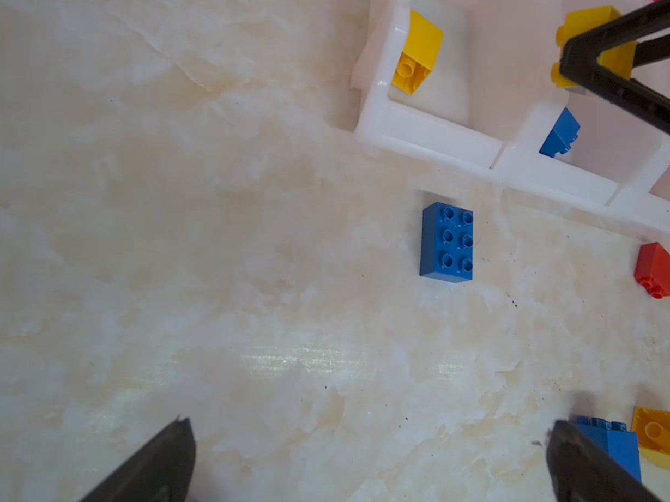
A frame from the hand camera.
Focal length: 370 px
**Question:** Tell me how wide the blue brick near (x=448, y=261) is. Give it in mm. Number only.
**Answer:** 37

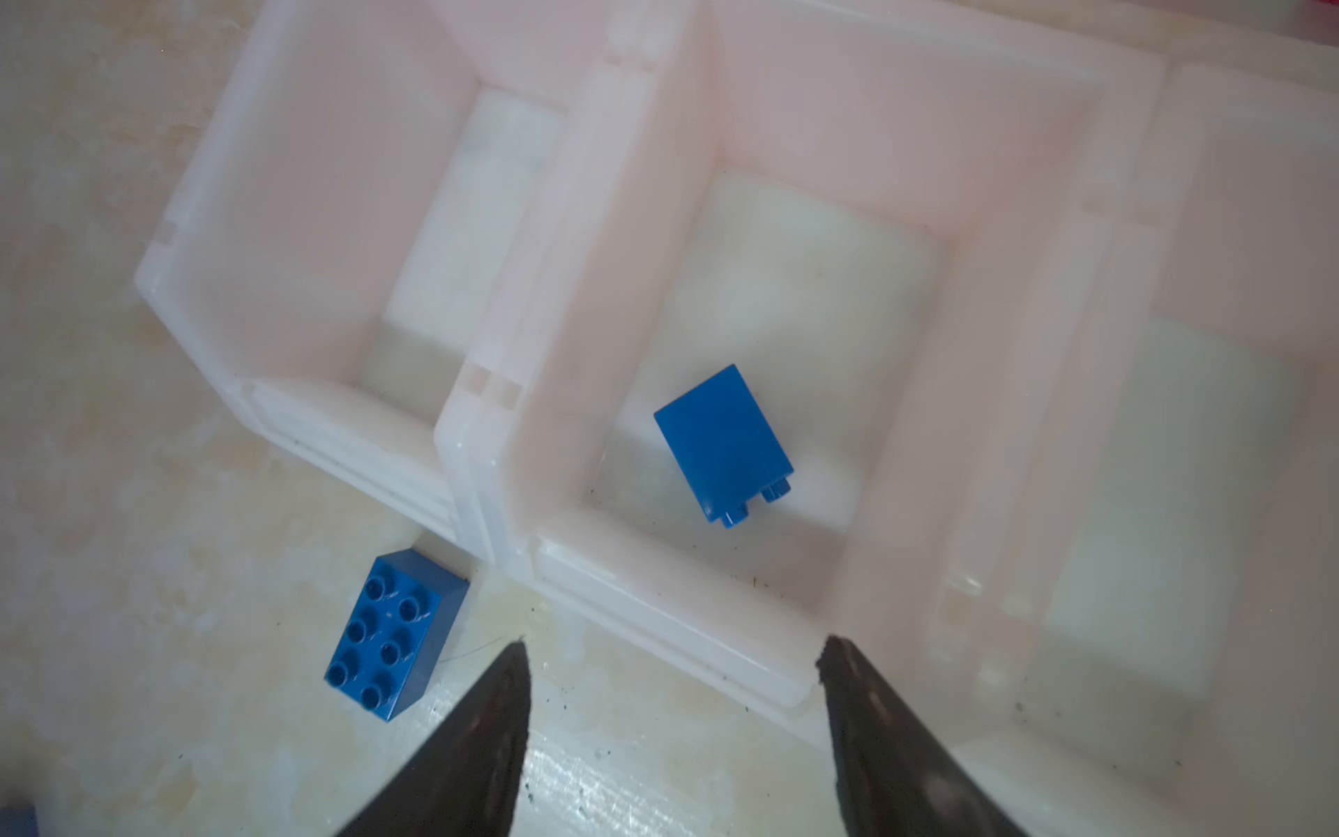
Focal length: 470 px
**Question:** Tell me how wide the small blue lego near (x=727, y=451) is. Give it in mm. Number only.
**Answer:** 31

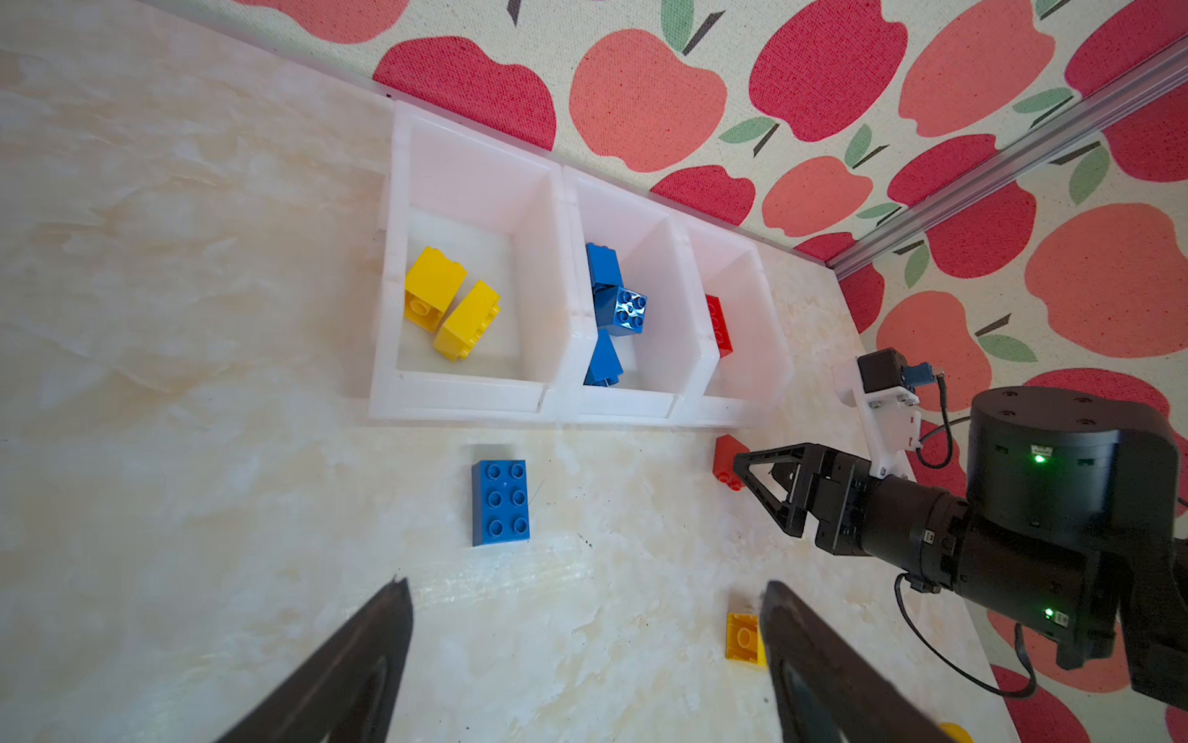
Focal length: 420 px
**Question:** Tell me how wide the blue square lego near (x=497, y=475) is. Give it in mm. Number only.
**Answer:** 35

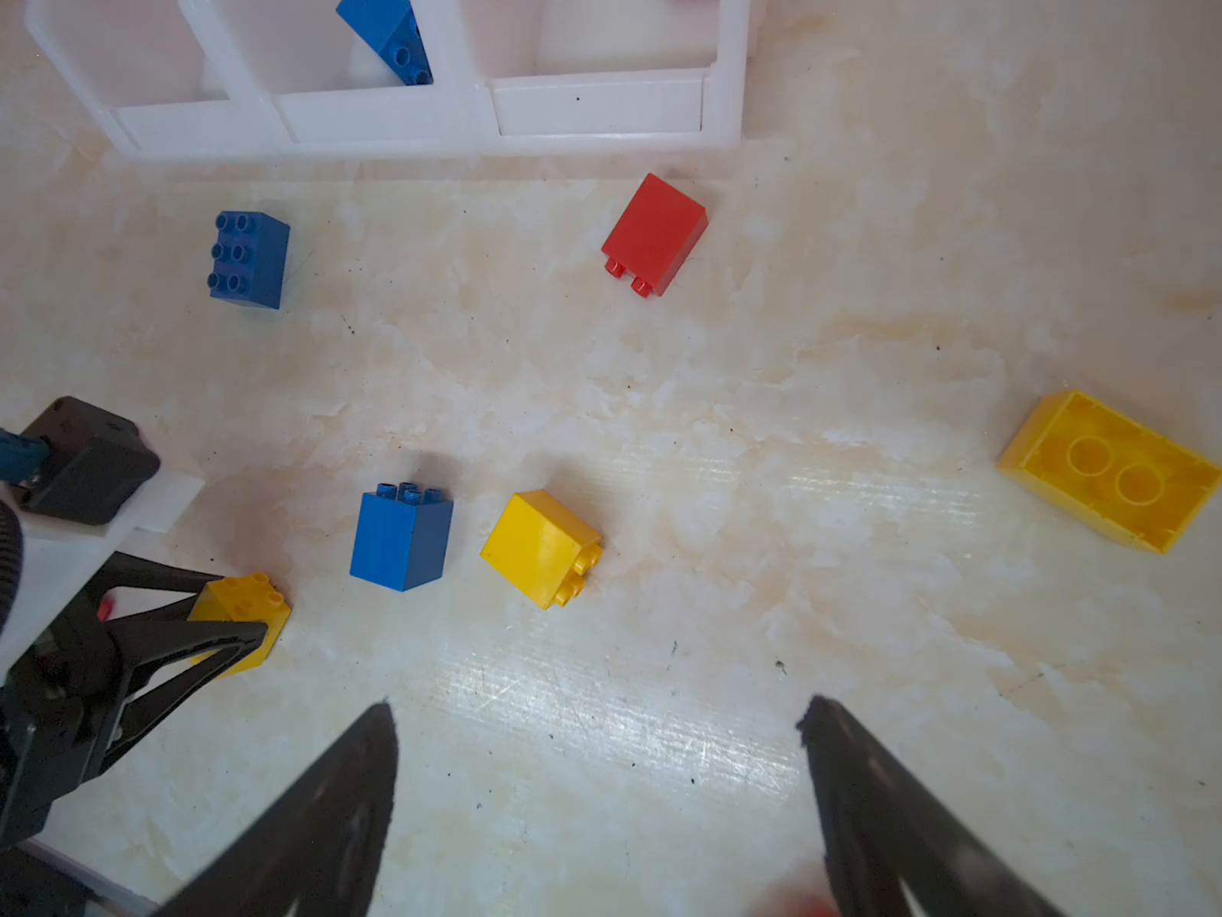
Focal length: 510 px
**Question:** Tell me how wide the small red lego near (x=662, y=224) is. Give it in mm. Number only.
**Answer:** 35

